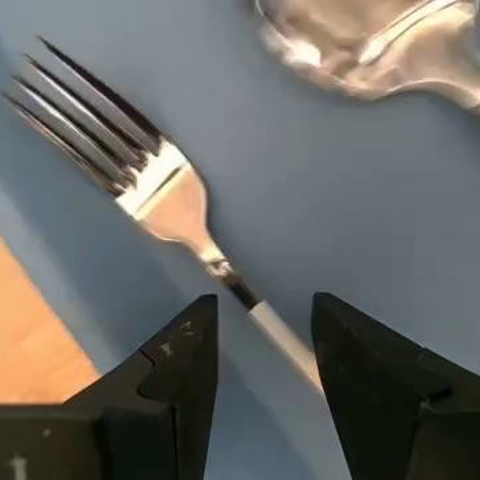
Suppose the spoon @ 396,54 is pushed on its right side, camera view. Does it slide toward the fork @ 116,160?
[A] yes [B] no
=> [A]
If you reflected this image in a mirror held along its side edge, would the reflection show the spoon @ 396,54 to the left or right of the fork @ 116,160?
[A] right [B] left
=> [B]
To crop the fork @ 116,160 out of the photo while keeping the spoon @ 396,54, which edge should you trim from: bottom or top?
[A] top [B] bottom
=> [B]
